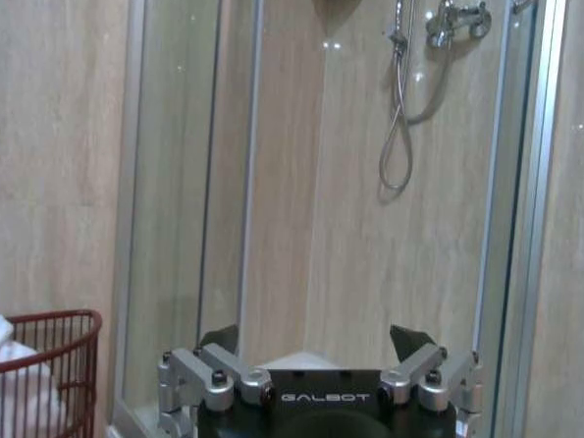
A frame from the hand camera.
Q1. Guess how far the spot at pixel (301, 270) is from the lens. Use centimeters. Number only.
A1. 148.3

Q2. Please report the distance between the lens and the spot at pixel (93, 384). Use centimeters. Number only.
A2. 76.9

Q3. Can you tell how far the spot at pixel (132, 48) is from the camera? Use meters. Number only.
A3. 0.886

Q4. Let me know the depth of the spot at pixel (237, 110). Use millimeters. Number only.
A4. 646

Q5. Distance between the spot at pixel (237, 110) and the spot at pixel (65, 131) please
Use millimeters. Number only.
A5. 477

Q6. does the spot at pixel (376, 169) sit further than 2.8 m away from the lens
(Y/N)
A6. N

